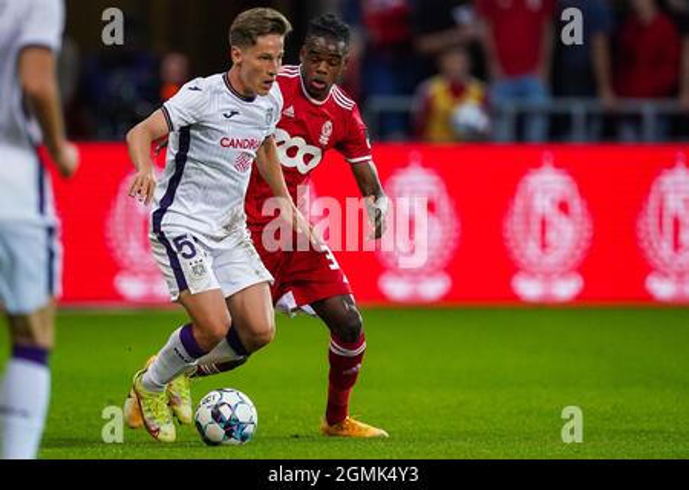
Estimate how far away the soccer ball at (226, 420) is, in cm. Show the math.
Edges: (194, 416), (258, 416)
Real size ≈ 30.2 cm
Size in the image = 258 - 194 = 64 px
Focal length ≈ 3300 px
Depth = focal length * real size / size in the image = 3300 * 30.2 / 64 = 1557.2 cm
